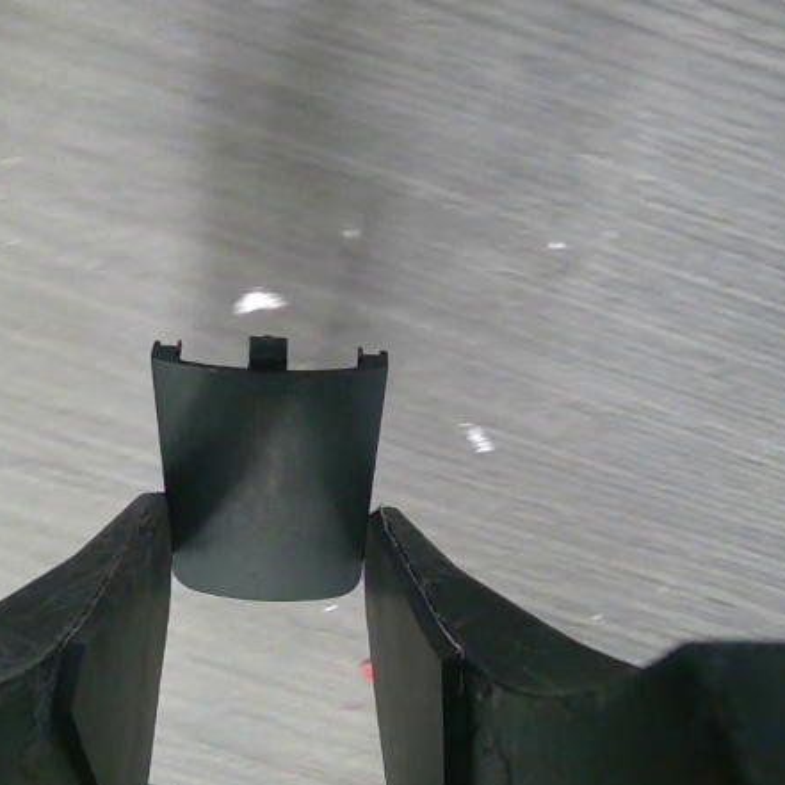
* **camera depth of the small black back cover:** 5 in
